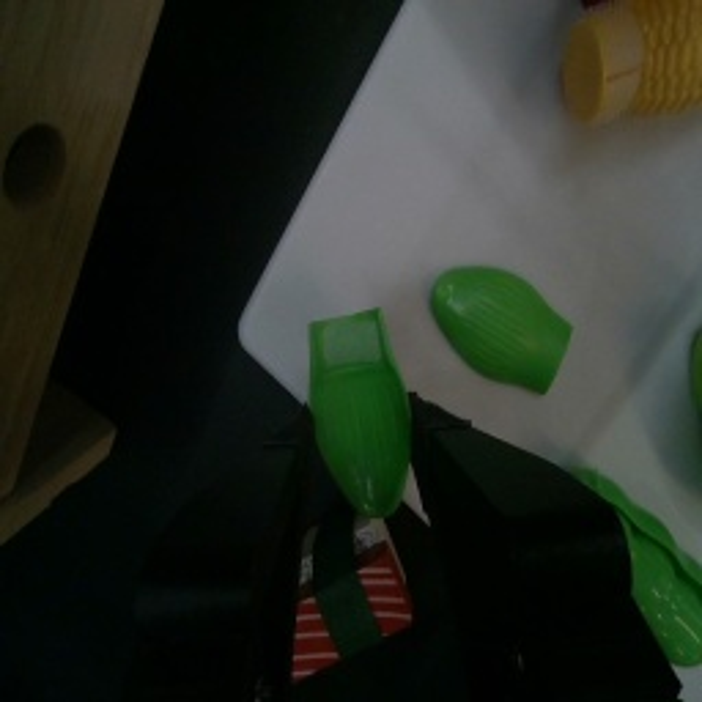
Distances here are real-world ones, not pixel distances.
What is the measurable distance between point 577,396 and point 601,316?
0.085ft

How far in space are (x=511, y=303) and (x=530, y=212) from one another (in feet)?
0.10

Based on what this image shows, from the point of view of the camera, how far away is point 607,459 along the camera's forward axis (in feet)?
0.59

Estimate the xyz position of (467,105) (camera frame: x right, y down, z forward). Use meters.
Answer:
(0.044, -0.071, 0.162)

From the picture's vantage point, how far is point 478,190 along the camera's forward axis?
167 mm

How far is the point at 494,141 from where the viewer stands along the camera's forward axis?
16.3 centimetres

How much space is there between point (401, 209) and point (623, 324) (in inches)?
3.75

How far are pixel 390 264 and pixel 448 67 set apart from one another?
0.06m

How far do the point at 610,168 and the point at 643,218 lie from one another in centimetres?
1.9

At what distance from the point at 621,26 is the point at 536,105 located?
0.03 metres

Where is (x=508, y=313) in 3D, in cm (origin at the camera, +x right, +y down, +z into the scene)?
(5.9, -1.1, 16.2)

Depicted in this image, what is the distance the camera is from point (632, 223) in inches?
6.45

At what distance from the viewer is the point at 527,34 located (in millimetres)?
157

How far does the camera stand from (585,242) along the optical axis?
16.7 centimetres

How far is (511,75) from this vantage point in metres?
0.16

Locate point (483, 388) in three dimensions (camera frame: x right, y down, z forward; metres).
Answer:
(0.055, 0.011, 0.179)

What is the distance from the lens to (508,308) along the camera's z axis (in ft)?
0.53

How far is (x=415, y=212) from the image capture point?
170 mm
